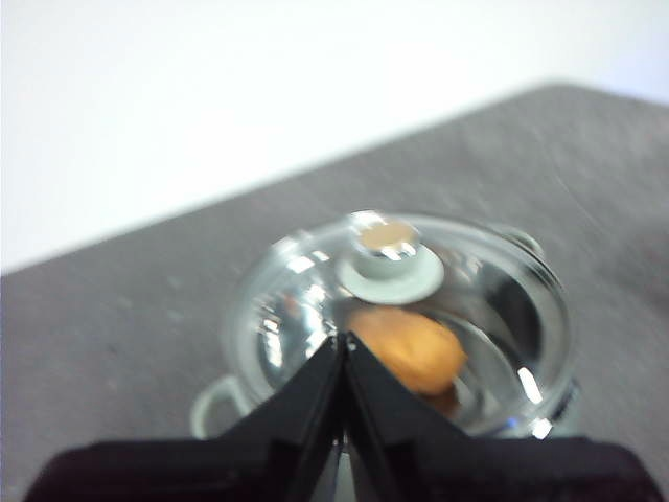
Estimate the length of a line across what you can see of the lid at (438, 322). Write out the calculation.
Physical size: about 23.7 cm
Endpoints: (235, 293), (571, 342)
Size in the image = sqrt((571 - 235)^2 + (342 - 293)^2) = 340 px
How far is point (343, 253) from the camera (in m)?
0.43
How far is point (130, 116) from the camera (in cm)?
69.1
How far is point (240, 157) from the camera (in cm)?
80.9
